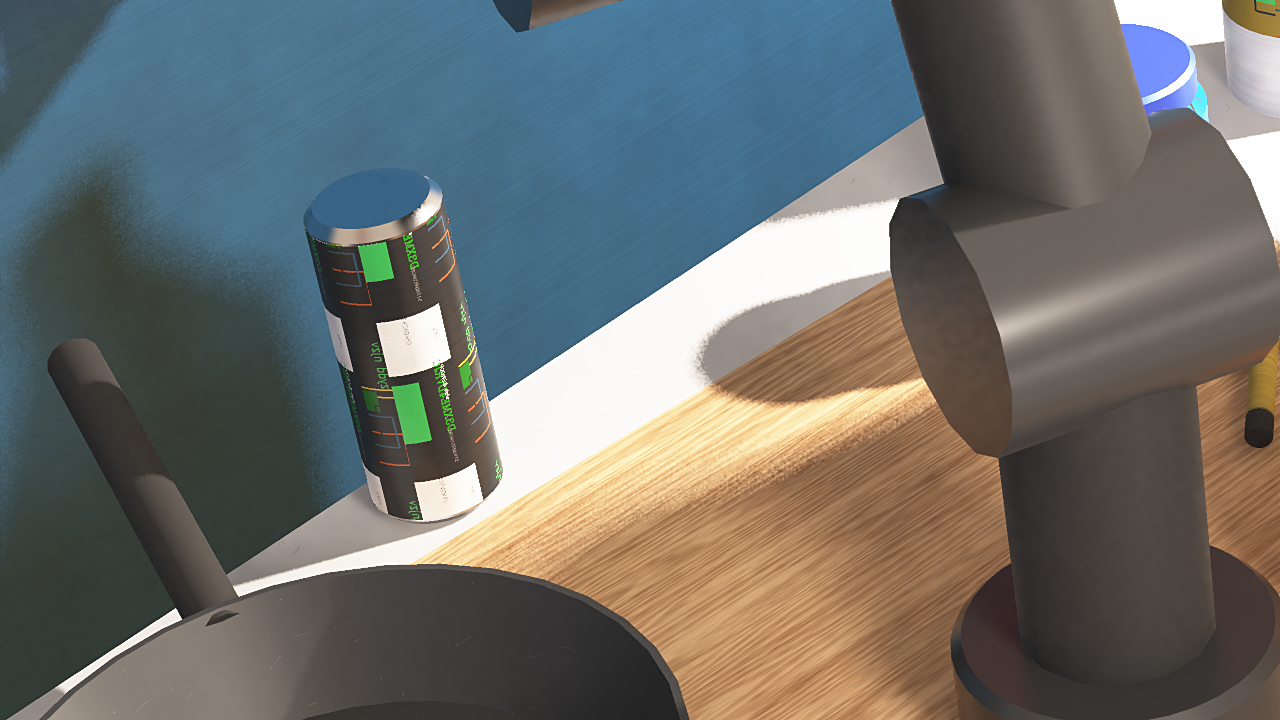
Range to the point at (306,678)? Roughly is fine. 1.2 meters
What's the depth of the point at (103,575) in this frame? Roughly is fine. 1.5 meters
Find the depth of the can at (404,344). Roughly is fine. 1.2 meters
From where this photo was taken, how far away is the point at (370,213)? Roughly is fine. 1.2 meters
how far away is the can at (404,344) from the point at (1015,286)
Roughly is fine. 0.3 meters
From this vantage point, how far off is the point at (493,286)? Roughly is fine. 1.7 meters
